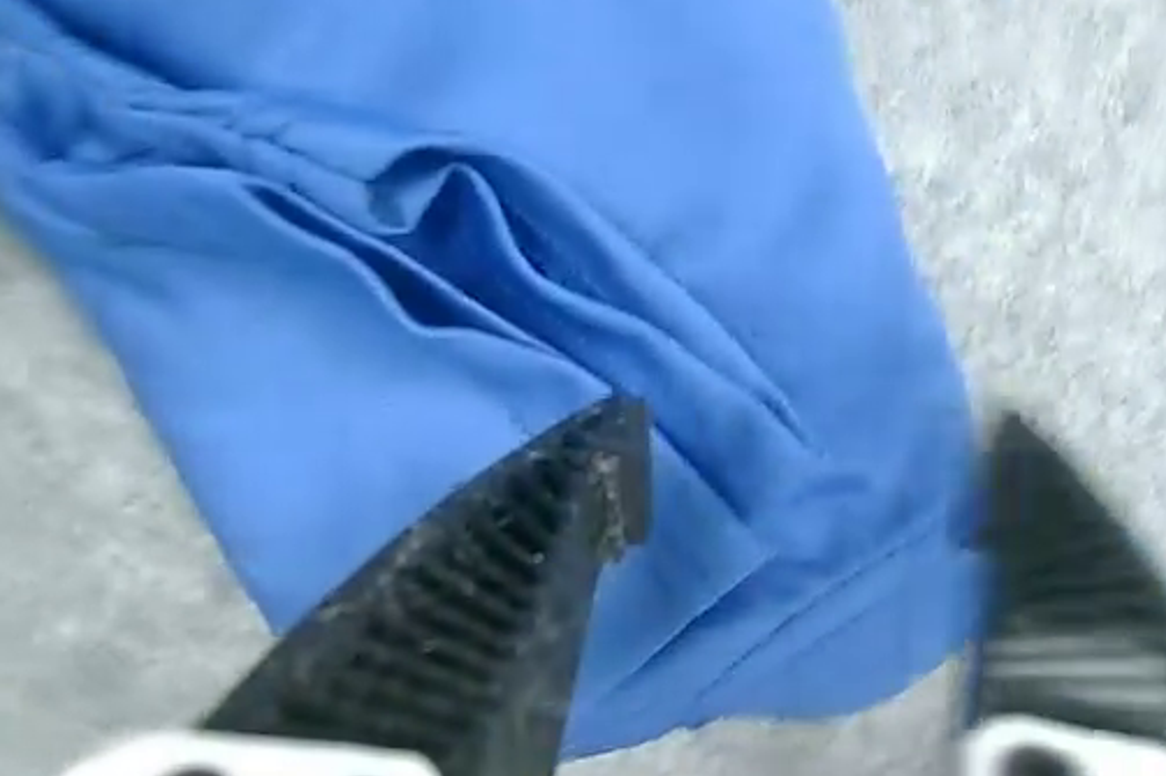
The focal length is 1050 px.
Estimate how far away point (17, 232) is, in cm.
15.4
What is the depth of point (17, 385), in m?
0.159
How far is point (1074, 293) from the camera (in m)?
0.213
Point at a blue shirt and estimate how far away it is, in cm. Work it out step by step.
Location: (443, 167)
Edge pixels: (42, 253), (909, 253)
Span in the image = 909 − 42 = 867 px
Physical span ≈ 14.1 cm
Distance from the camera = focal length × physical span ÷ span in the image = 1050 × 14.1 ÷ 867 = 17.1 cm
